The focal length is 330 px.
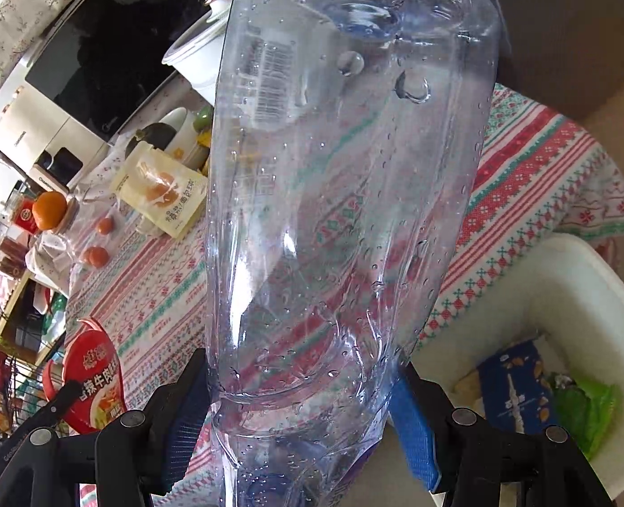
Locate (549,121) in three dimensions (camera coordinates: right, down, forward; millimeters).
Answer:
(219, -122, 234)

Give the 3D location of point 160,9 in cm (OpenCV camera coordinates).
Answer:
(-25.7, -43.0, 42.5)

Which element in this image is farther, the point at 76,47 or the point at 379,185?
the point at 76,47

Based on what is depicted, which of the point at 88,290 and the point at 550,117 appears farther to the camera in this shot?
the point at 88,290

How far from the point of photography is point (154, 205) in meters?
0.44

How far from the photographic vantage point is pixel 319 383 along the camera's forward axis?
0.08 meters

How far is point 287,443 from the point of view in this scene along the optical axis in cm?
8.2

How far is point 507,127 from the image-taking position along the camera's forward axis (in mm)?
256

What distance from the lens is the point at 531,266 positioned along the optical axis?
248 millimetres

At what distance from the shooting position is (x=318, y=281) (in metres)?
0.07

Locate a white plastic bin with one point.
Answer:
(590, 301)

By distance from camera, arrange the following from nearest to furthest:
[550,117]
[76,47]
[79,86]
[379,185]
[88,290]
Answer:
1. [379,185]
2. [550,117]
3. [76,47]
4. [79,86]
5. [88,290]

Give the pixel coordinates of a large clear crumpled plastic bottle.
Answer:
(343,207)

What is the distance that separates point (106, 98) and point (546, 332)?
2.737 ft

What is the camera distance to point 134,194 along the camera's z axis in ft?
1.45

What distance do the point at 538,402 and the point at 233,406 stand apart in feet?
1.29

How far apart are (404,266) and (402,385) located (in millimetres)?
33

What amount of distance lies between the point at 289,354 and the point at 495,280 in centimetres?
19.6

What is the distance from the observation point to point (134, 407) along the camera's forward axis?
345 millimetres
